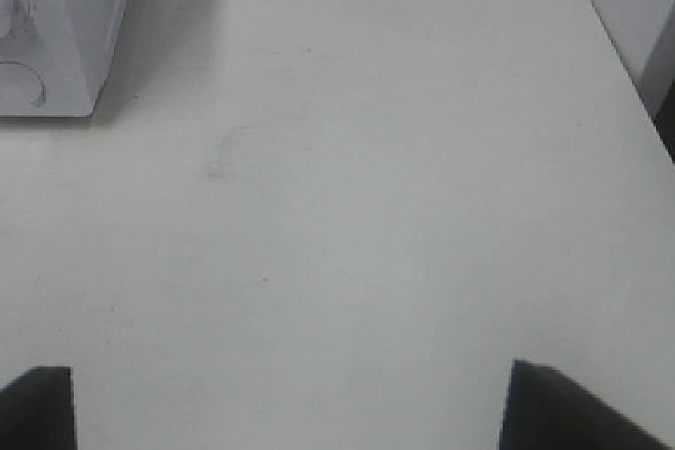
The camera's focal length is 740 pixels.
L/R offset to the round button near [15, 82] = 6.8 inches to the left.
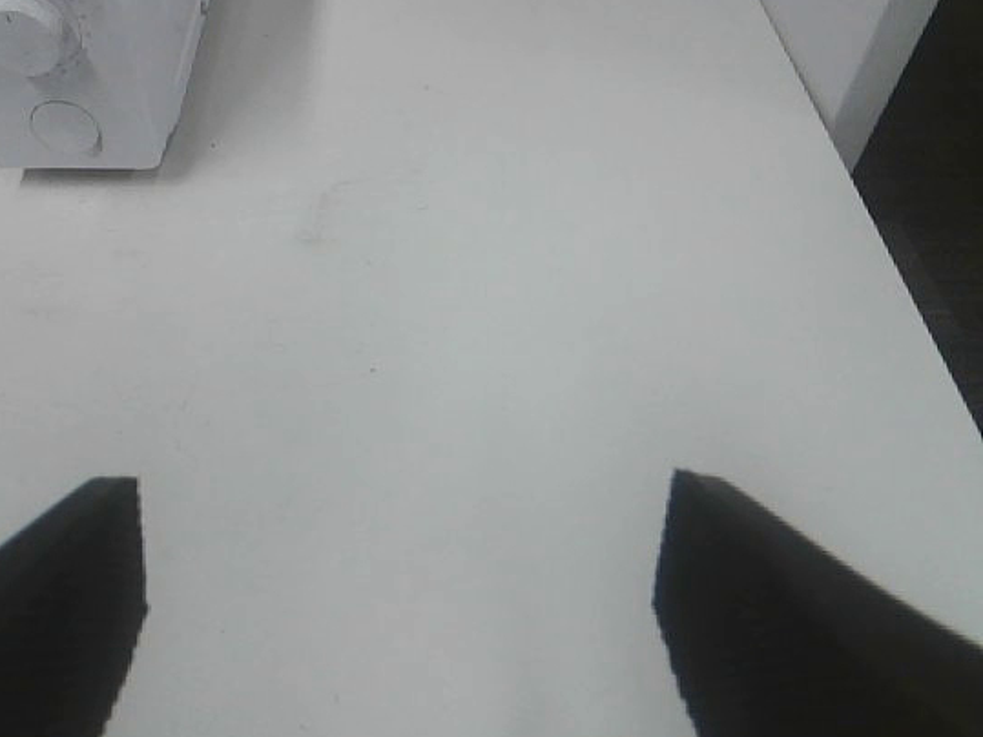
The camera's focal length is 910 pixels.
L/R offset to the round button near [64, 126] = 6.8 inches to the left.
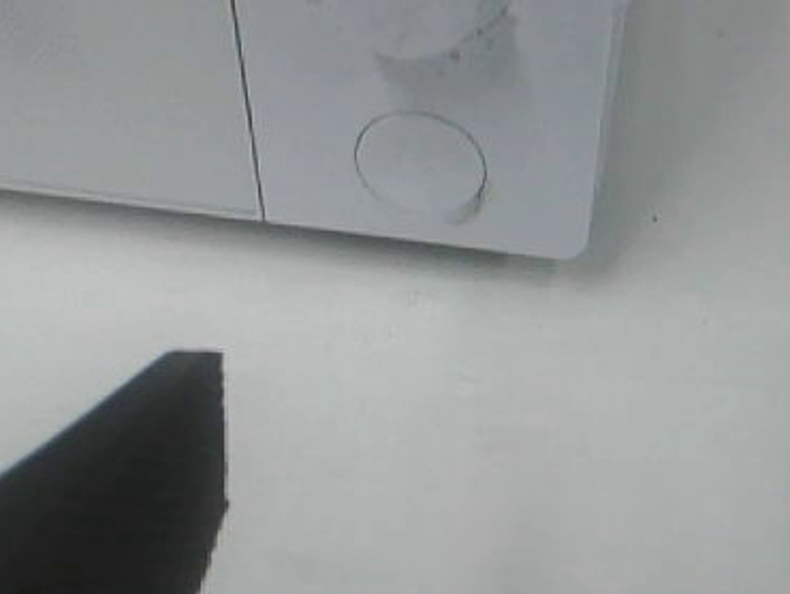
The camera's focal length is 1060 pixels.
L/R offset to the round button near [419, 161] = 1.0 inches to the left.
